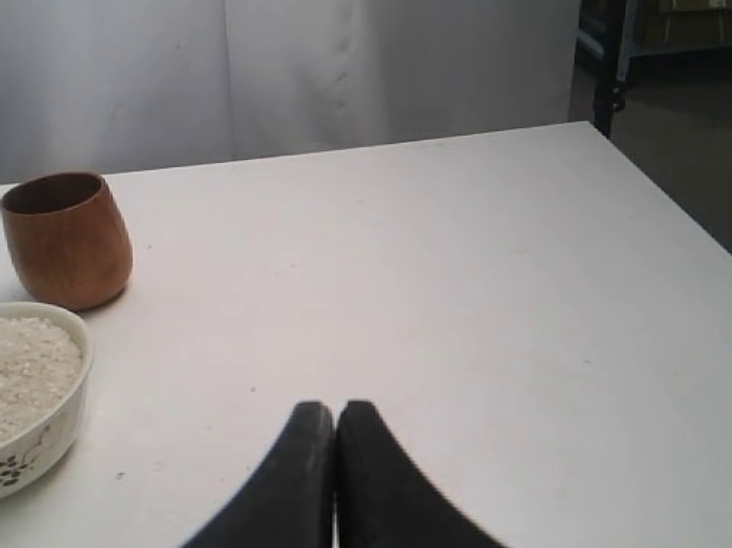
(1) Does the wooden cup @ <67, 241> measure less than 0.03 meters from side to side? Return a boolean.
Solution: False
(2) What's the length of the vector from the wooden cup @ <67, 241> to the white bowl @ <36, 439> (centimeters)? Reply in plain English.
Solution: Straight-line distance, the wooden cup @ <67, 241> to the white bowl @ <36, 439>: 15.6 centimeters.
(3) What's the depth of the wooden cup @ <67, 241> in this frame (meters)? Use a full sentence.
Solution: From the lens, the wooden cup @ <67, 241> is about 0.432 meters away.
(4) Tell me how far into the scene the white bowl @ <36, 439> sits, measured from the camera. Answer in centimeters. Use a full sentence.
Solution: The distance from the camera to the white bowl @ <36, 439> is 31.3 centimeters.
